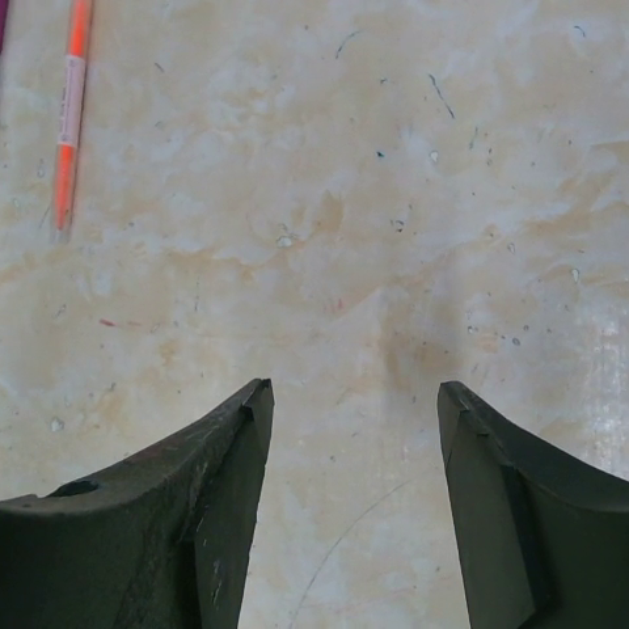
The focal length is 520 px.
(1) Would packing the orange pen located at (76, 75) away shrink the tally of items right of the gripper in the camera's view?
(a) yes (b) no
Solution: (b)
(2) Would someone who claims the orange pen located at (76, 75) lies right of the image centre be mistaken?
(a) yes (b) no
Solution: (a)
